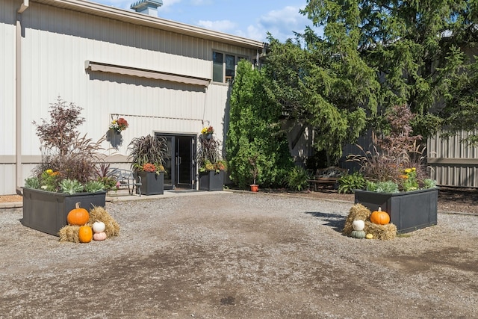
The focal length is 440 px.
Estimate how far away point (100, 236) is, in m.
7.20
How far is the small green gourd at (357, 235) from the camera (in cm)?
755.5
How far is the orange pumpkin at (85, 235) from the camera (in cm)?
704.7
